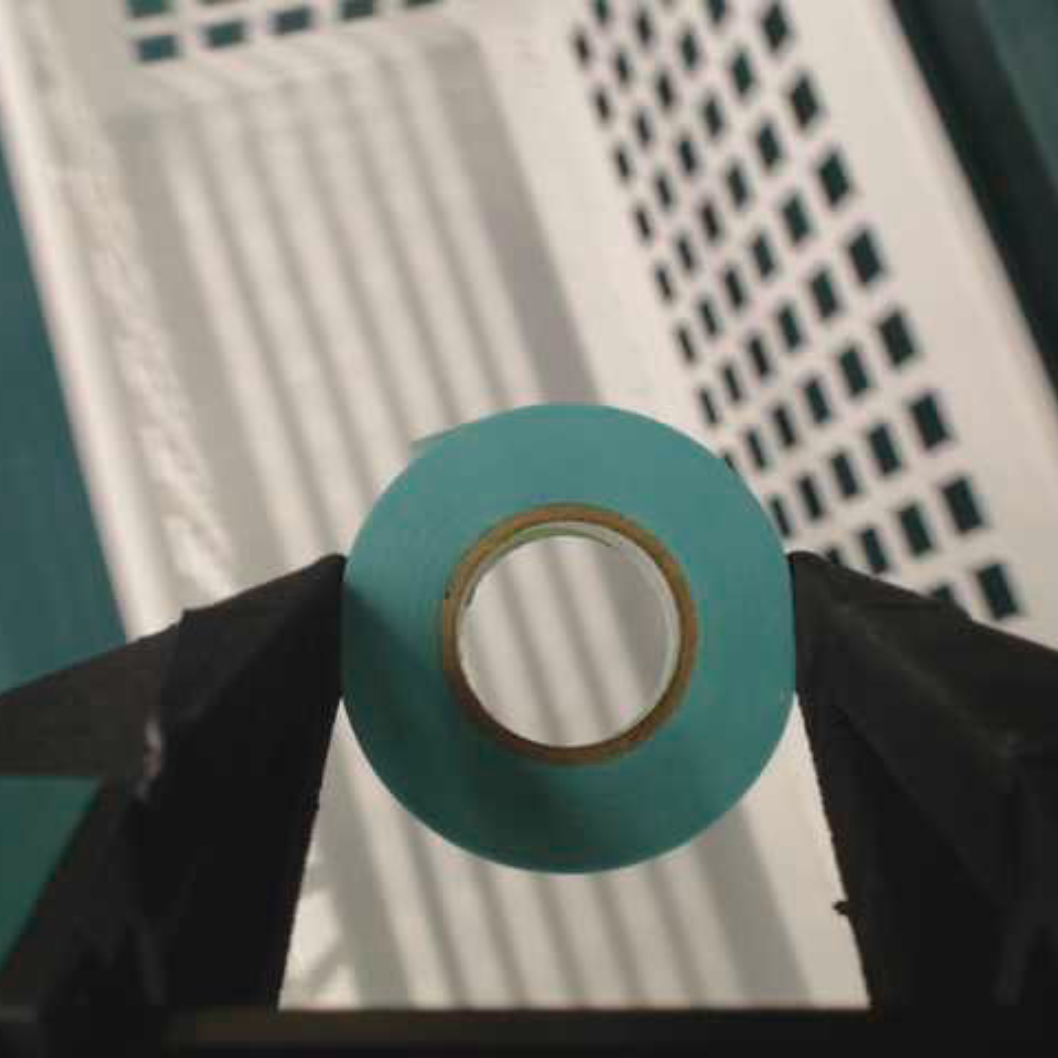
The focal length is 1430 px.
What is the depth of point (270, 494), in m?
0.32
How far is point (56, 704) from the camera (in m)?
0.10
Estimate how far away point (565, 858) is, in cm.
14.7
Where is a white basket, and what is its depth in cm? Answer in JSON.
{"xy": [287, 265], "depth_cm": 33.6}
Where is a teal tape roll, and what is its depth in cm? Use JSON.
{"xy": [571, 814], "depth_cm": 14.7}
